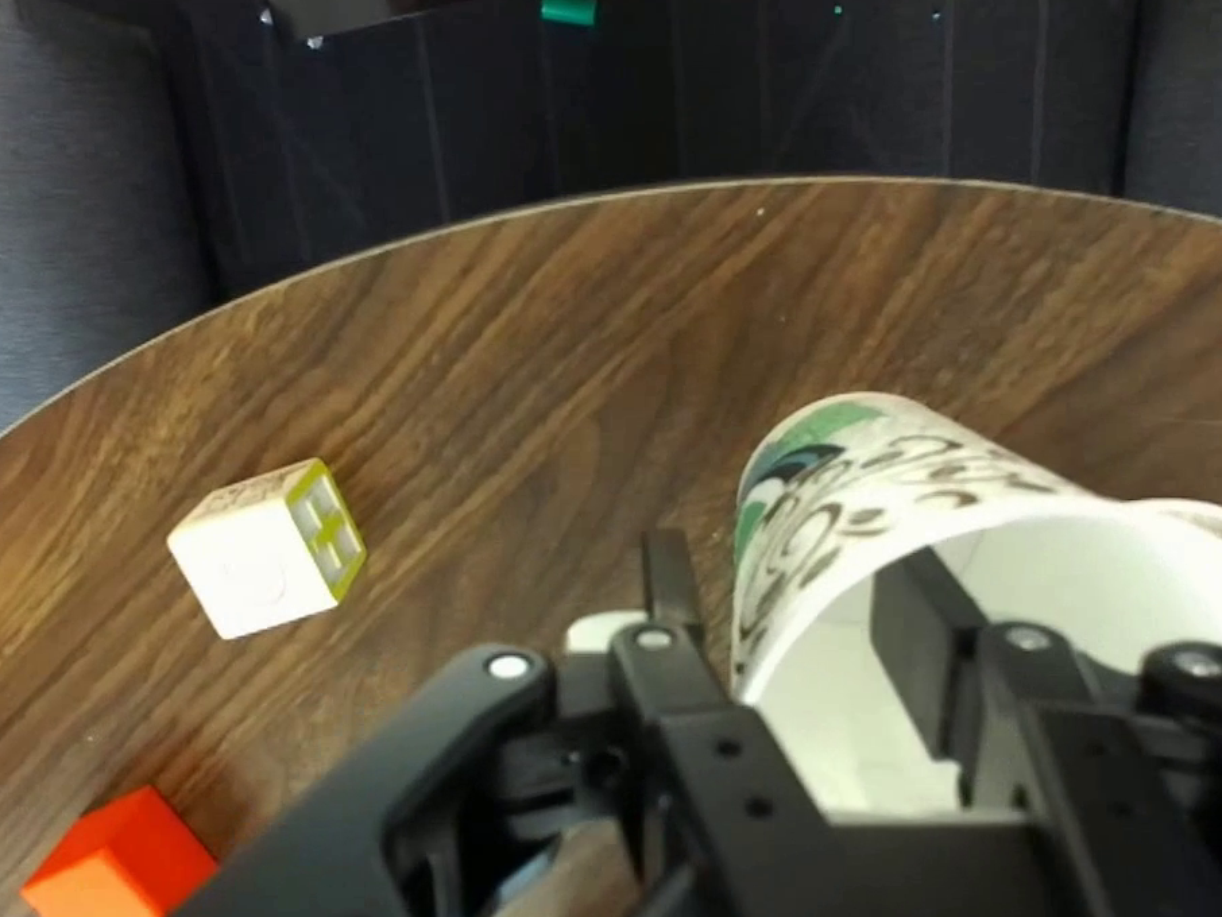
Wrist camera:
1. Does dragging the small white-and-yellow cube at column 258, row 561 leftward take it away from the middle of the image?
Yes
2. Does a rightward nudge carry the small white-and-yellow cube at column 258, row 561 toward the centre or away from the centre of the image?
Toward the centre
